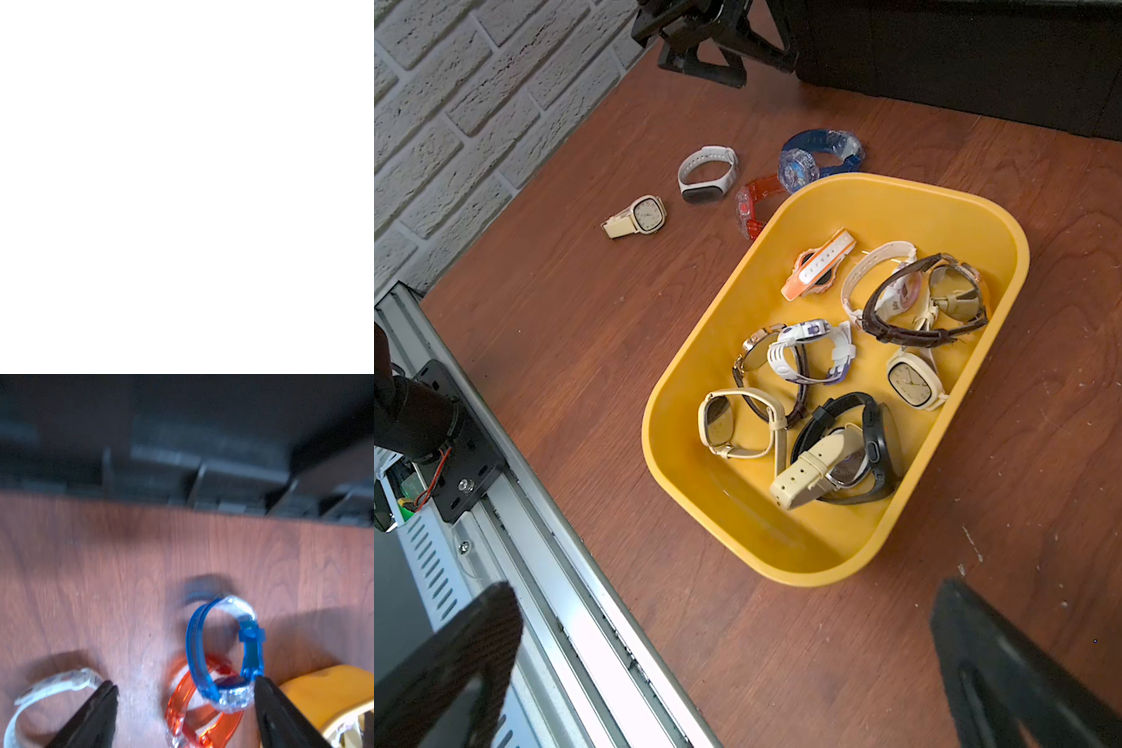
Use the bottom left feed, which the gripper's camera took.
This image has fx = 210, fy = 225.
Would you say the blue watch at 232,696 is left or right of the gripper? right
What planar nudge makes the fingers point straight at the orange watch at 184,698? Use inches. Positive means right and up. [-0.2, -2.9]
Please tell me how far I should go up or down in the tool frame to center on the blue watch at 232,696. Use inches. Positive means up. -2.3
